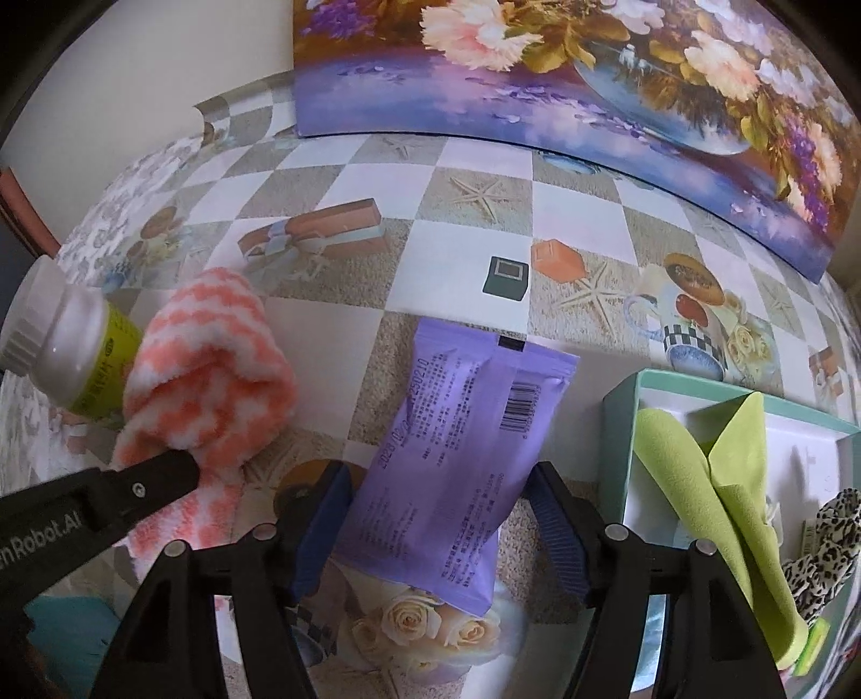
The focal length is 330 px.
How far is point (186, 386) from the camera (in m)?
0.10
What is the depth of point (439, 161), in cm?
19.4
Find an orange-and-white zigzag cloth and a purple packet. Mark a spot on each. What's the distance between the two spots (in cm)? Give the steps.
Orange-and-white zigzag cloth: pixel (181, 379), depth ≈ 9.6 cm
Purple packet: pixel (452, 464), depth ≈ 10.9 cm
Difference in the image plane ≈ 10.4 cm
Depth difference = 10.9 − 9.6 = 1.3 cm
Total distance = √(difference in the image plane² + depth difference²) = √(10.4² + 1.3²) = 10.5 cm
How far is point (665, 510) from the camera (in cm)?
10.8
